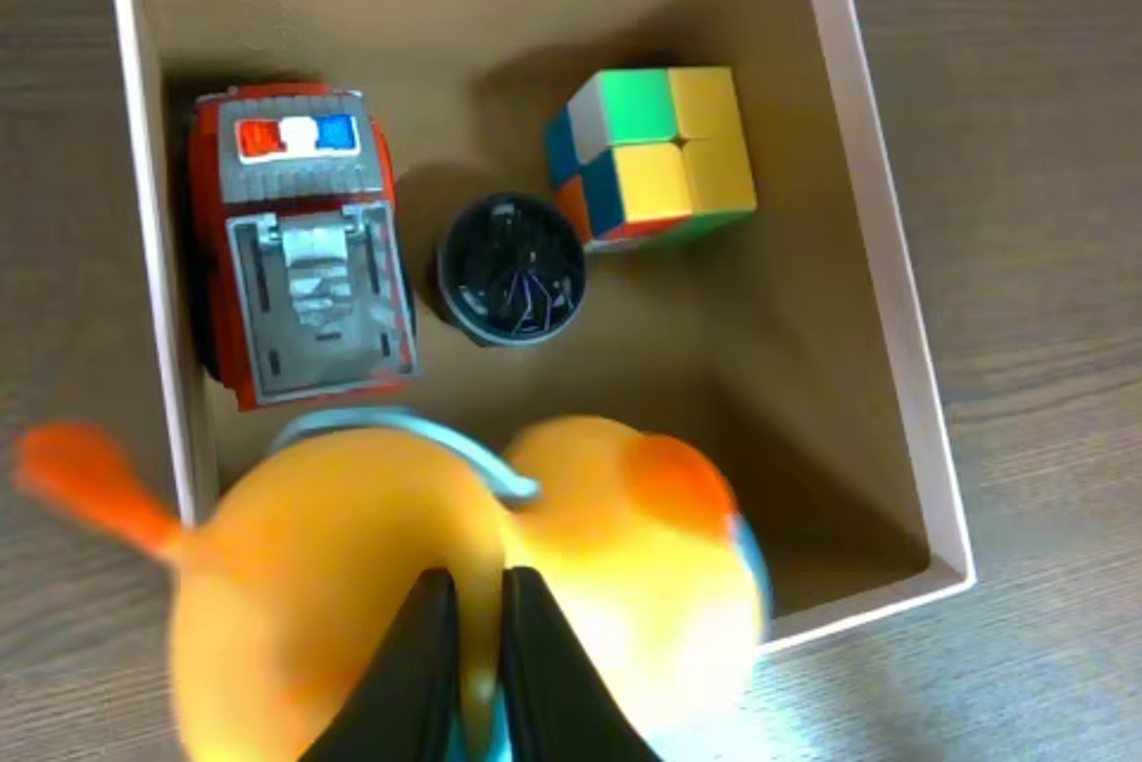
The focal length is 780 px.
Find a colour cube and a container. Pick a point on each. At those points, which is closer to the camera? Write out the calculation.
Colour cube: at (653, 179), depth ≈ 24.5 cm
Container: at (741, 346), depth ≈ 27.6 cm
Depths: 24.5 < 27.6
Closer to the camera: colour cube
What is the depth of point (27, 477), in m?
0.235
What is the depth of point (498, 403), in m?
0.276
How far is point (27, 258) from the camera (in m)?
0.245
